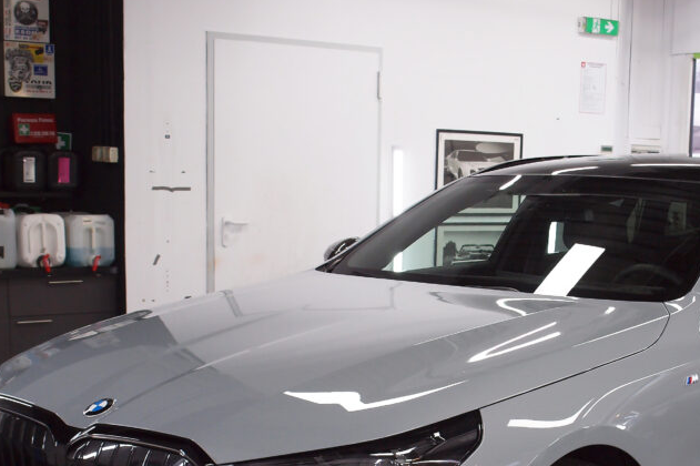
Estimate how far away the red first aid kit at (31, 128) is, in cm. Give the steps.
Endpoints: (11, 128), (56, 128)
True size ≈ 24.5 cm
Size in the image = 56 - 11 = 45 px
Focal length ≈ 1310 px
Depth = focal length * true size / size in the image = 1310 * 24.5 / 45 = 713.2 cm
